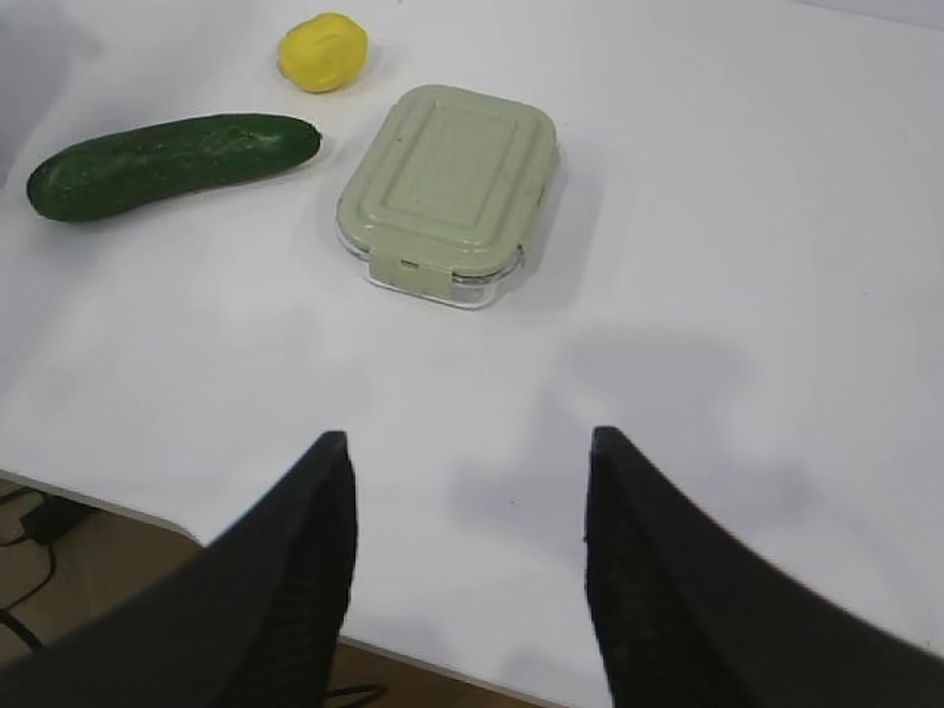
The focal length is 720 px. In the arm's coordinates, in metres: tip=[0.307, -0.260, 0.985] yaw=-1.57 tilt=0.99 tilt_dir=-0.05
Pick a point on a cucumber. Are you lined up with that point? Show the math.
Cucumber: at (170, 162)
Spot straight below the gripper: (424, 671)
Error right in the picture ~ -0.155 m
Error up in the picture ~ 0.272 m
Picture right, in the arm's axes = (cos(yaw), sin(yaw)) = (cos(-1.57), sin(-1.57)) = (0.001, -1.000)
Picture up, in the arm's axes = (-sin(yaw), cos(yaw)) = (1.000, 0.001)
Move = error right * picture right + error up * picture up = -0.155 * (0.001, -1.000) + 0.272 * (1.000, 0.001) = (0.272, 0.155) m
Target = tip + move = (0.307, -0.260) + (0.272, 0.155) = (0.579, -0.105) m
Distance to move = sqrt(0.272**2 + 0.155**2) = 0.313 m
Lined up (within 0.02 m)? 0.313 >= 0.02, so no
